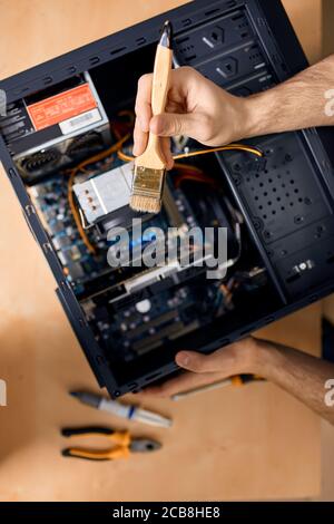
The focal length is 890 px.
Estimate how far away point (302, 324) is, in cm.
140.8
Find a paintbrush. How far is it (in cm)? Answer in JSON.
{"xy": [153, 151], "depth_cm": 108.4}
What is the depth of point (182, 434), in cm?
138.5
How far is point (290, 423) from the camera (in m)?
1.404
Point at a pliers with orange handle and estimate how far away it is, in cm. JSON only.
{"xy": [113, 436], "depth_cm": 135.6}
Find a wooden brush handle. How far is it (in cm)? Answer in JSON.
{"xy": [157, 106], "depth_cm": 105.2}
